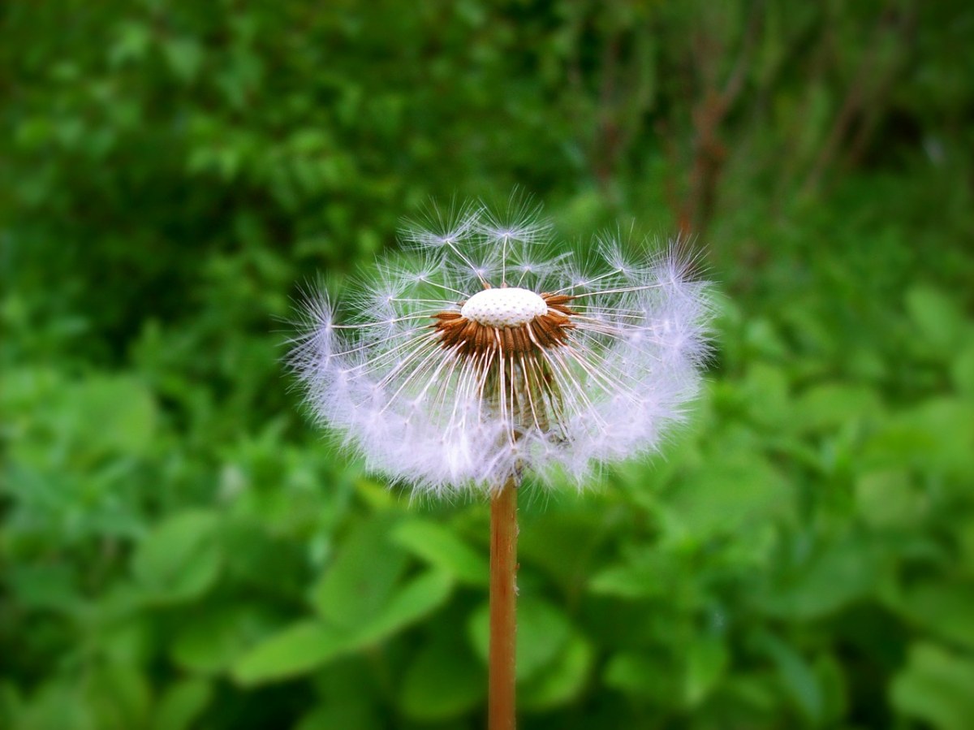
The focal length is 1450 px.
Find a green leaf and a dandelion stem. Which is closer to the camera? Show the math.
Green leaf: pixel (339, 641), depth ~ 33.0 cm
Dandelion stem: pixel (502, 605), depth ~ 14.1 cm
Compare the depths: 14.1 < 33.0
Closer: dandelion stem
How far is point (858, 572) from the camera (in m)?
0.364
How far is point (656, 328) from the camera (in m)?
0.194
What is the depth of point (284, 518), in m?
0.382
